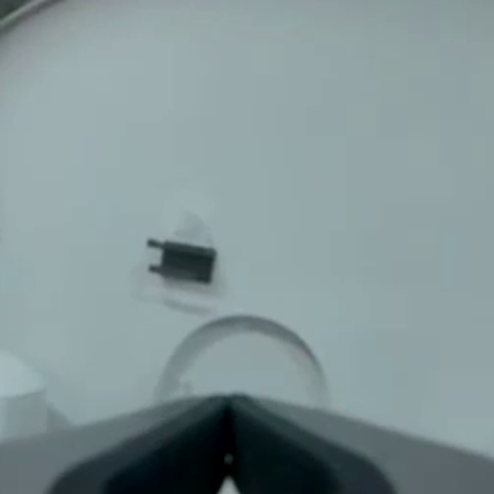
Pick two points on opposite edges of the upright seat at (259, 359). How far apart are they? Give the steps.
True size ≈ 29.7 cm
Endpoints: (170, 356), (318, 362)
Apparent size = √((318 − 170)² + (362 − 356)²) = 148 px
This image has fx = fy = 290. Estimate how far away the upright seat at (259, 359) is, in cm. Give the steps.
Distance from the camera = focal length × true size ÷ apparent size = 290 × 29.7 ÷ 148 = 58.2 cm
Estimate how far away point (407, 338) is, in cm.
62.2
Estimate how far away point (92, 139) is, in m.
1.033
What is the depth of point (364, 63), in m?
0.719
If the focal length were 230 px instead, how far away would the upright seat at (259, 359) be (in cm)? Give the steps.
Distance from the camera = focal length × true size ÷ apparent size = 230 × 29.7 ÷ 148 = 46.2 cm
